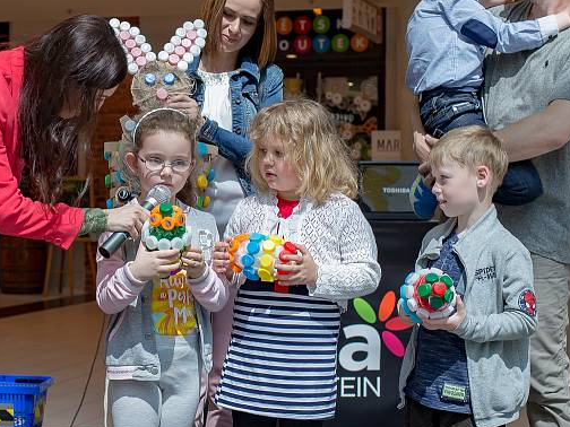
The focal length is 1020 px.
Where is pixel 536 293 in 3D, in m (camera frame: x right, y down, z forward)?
(0.63, 0.20, 2.57)

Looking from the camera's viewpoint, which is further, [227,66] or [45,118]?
[227,66]

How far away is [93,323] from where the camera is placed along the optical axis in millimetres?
8380

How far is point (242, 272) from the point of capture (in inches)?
91.5

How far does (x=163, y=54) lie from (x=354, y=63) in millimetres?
7715

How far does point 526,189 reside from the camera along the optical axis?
8.29 feet

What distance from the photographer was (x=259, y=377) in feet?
7.69

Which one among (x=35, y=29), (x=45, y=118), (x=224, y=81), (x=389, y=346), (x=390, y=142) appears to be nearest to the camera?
(x=45, y=118)

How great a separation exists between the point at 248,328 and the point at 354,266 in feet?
0.95

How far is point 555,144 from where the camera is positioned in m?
2.47

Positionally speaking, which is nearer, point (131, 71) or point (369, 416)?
point (131, 71)

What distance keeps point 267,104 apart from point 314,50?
7595 millimetres

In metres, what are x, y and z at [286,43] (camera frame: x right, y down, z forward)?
(0.02, -1.73, 10.32)

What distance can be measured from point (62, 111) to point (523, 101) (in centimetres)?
114

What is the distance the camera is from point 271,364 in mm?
2348

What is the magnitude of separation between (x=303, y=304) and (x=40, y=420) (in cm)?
185

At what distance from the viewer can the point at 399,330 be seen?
4060mm

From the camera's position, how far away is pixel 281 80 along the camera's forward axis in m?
2.84

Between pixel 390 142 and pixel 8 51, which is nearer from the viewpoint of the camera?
pixel 8 51

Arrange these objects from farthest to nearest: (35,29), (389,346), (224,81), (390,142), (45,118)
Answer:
(35,29), (390,142), (389,346), (224,81), (45,118)

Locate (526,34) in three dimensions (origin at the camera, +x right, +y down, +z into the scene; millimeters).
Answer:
(584, -434, 2486)

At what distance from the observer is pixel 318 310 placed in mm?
2408

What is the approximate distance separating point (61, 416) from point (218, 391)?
2.62 m
